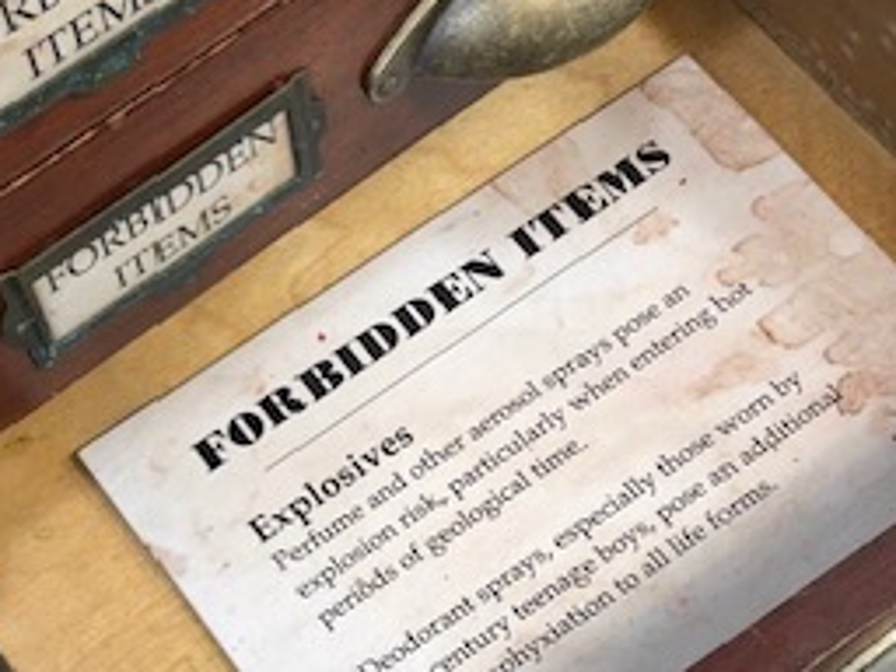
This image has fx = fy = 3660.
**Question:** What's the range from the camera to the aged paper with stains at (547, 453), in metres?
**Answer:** approx. 0.735 metres

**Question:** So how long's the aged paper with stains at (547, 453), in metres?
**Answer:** approx. 0.154 metres

